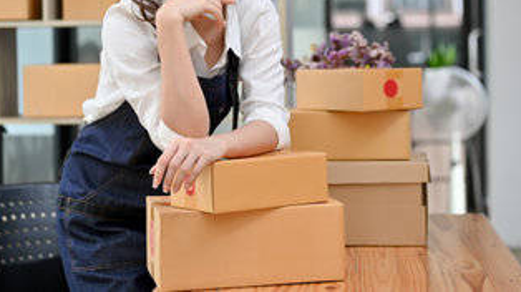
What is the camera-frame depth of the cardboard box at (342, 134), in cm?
185.8
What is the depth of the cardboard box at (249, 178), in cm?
139.8
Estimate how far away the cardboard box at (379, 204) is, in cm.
181.9
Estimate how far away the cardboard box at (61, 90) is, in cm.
341.8
